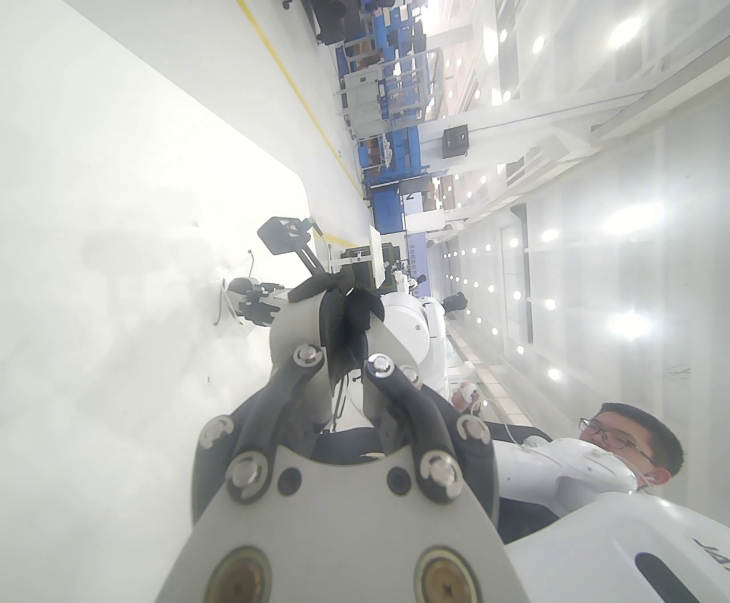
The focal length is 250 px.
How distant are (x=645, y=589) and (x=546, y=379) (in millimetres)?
5948

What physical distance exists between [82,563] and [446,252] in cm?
704.7

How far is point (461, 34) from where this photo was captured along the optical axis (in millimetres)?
4548

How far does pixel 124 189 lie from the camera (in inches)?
10.26

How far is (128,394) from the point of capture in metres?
0.241

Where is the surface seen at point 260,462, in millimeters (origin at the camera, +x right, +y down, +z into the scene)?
(-22, 40, 62)

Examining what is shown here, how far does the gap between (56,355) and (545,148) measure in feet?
19.150

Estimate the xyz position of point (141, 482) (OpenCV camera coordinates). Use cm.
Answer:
(-20.0, 17.4, 24.2)

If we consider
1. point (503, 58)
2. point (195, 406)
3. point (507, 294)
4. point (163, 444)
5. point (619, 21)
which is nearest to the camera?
point (163, 444)

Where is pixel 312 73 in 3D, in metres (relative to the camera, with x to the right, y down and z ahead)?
(-0.490, -2.844, 3.202)

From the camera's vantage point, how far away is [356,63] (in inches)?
169.29

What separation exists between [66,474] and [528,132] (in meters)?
5.740

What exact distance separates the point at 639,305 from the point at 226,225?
16.742 feet

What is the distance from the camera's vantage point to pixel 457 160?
4.523 m

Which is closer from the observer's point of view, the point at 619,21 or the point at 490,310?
the point at 619,21

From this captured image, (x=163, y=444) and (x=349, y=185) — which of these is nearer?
(x=163, y=444)

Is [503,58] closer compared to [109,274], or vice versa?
[109,274]

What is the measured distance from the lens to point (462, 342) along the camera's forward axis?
6.634m

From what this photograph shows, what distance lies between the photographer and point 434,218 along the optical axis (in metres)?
6.033

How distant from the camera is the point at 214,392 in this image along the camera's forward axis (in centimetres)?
34.2

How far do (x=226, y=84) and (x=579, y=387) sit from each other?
6053mm

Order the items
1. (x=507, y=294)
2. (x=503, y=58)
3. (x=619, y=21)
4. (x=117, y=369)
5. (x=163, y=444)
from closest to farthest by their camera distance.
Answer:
(x=117, y=369), (x=163, y=444), (x=619, y=21), (x=503, y=58), (x=507, y=294)

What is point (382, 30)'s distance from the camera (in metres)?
4.011
